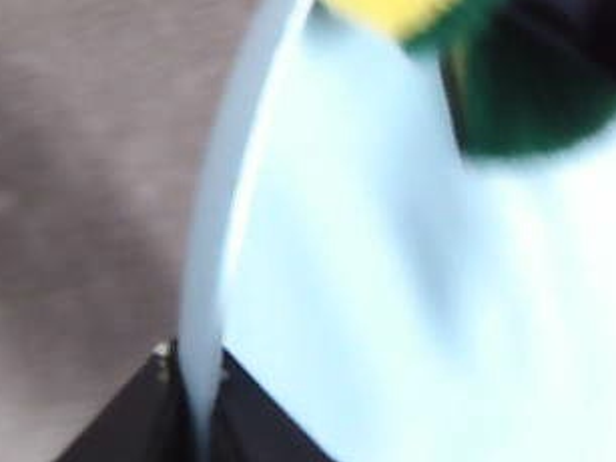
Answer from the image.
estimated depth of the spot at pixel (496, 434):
0.189 metres
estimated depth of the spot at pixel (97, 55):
0.316 metres
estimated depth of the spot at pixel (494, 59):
0.178 metres
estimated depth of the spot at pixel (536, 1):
0.165 metres
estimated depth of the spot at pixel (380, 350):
0.168 metres
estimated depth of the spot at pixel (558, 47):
0.176 metres
